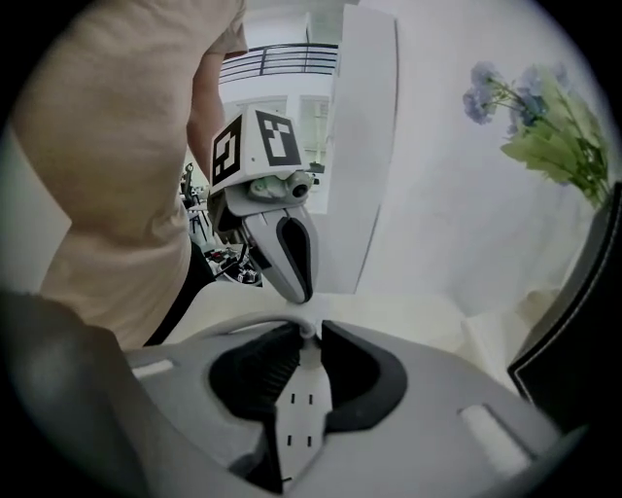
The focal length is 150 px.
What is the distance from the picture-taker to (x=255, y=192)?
0.119 meters

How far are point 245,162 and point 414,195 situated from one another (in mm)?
506

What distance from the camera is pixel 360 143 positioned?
548 mm

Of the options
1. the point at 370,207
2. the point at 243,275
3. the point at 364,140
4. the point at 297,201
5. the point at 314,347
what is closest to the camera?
the point at 314,347

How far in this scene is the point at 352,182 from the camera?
63.7cm

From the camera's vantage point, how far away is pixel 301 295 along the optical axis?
0.142m

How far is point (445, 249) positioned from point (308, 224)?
0.333 metres

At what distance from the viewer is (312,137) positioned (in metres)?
3.078

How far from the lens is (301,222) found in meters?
0.164

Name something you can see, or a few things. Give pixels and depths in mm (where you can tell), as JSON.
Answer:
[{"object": "white plug", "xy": [309, 333], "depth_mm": 98}, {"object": "white power strip", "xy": [294, 417]}]

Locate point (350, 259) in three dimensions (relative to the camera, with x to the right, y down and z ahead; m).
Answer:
(0.231, 0.057, 0.837)

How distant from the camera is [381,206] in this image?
2.124 ft

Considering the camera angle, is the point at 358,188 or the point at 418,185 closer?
the point at 418,185

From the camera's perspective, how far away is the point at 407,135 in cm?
41.7

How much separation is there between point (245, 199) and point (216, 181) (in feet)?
0.118

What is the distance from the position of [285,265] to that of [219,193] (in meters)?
0.093

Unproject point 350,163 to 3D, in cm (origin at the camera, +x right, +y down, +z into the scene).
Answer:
(17.9, -38.9, 59.9)

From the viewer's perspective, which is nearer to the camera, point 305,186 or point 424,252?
point 305,186
